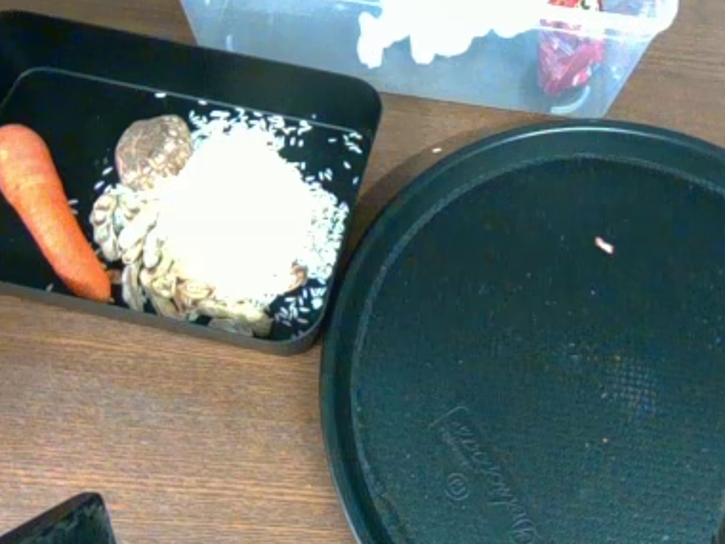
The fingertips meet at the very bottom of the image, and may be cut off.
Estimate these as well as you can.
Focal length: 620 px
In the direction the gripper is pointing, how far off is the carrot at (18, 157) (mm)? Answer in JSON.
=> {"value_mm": 284}
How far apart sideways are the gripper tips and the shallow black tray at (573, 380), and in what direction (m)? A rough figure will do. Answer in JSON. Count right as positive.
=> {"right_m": 0.09}
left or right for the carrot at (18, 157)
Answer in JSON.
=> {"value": "left"}
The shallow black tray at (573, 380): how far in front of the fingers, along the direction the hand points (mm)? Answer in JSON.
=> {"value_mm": 238}
